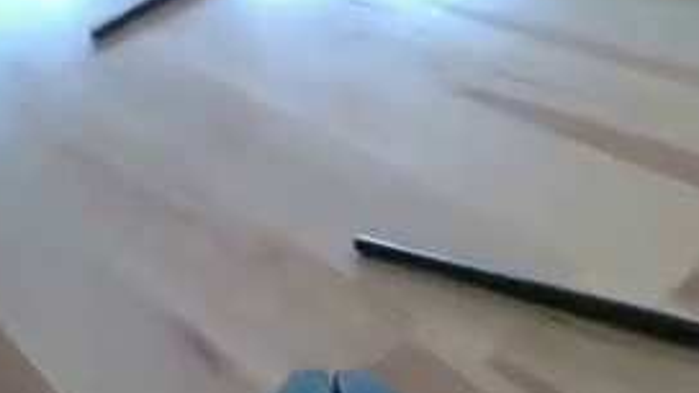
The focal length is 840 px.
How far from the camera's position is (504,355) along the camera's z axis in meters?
0.225

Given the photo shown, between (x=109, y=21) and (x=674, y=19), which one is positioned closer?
(x=674, y=19)

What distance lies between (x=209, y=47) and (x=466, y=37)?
4.57 inches

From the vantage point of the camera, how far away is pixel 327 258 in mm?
265

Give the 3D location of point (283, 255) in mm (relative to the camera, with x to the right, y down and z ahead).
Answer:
(-22, 19, 269)

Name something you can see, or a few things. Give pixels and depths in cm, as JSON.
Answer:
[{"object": "far-middle brush", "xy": [633, 317], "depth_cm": 22.4}]

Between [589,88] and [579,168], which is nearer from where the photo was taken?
[579,168]

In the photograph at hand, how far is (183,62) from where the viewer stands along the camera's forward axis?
1.240 feet

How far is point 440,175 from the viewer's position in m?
0.287

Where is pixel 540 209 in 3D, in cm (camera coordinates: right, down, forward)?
(5.8, 0.4, 26.7)

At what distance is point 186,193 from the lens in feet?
0.996

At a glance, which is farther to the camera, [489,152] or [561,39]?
[561,39]

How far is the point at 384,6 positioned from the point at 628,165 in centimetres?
15.0

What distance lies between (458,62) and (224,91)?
0.096 meters

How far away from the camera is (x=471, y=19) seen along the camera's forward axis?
36.1 cm

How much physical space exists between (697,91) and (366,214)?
0.121 meters

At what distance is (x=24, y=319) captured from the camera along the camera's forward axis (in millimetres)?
265

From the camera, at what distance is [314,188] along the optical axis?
29.3 cm
